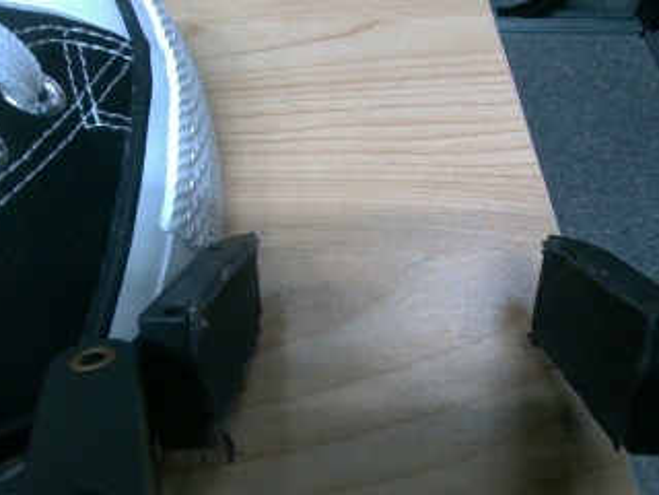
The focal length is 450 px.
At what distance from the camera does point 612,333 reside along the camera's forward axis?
6.8 centimetres

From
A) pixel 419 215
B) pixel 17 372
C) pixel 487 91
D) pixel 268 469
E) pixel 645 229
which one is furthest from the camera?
pixel 645 229

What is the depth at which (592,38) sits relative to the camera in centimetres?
102.3

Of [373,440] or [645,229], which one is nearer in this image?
[373,440]

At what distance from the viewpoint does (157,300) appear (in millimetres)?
66

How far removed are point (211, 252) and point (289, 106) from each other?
0.240 feet

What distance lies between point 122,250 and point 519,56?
112.3cm

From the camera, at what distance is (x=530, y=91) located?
3.109ft

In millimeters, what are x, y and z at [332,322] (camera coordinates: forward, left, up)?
(108, -1, -18)

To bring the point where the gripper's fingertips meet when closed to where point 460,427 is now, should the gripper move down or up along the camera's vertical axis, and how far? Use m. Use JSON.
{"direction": "down", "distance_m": 0.033}

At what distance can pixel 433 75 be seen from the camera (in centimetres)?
14.7

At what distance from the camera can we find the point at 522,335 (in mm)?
104

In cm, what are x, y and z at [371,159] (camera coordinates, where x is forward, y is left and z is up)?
(13.1, -1.3, 2.6)

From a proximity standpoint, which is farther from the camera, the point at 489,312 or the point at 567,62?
the point at 567,62

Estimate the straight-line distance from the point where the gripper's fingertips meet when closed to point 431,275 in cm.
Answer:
1.1

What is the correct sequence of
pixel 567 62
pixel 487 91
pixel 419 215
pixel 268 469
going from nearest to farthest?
1. pixel 268 469
2. pixel 419 215
3. pixel 487 91
4. pixel 567 62

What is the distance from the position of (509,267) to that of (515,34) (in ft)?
3.72

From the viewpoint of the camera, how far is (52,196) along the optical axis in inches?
3.23

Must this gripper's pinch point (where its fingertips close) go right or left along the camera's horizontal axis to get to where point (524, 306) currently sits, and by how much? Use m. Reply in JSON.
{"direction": "right", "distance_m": 0.033}

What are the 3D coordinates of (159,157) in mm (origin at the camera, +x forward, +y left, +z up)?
(97, 36, 19)

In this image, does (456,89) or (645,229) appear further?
(645,229)

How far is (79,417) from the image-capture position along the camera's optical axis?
0.05 meters

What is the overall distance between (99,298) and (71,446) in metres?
0.04

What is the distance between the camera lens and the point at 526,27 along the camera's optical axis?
105.0 centimetres

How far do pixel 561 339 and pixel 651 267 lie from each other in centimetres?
83.6

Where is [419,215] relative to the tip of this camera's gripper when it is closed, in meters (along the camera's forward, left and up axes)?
(0.009, -0.010, 0.015)
